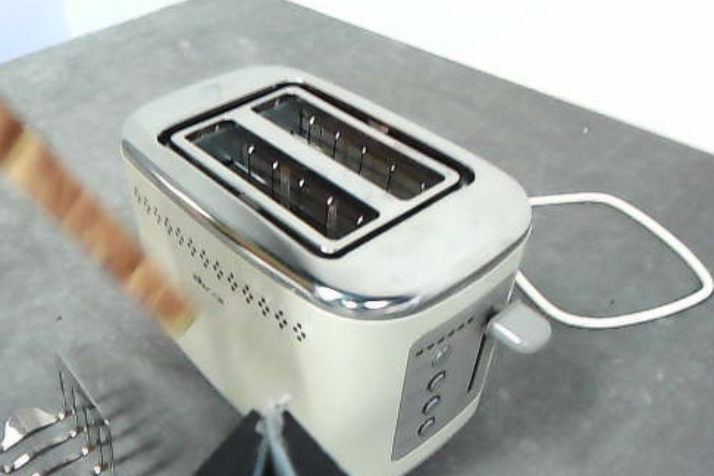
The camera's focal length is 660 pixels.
Input: how far sideways is the toaster from the tool tip
Output: 3.3 cm right
Input: what's the forward distance to the toaster from the fingertips along the tool axis
Output: Approx. 20.0 cm
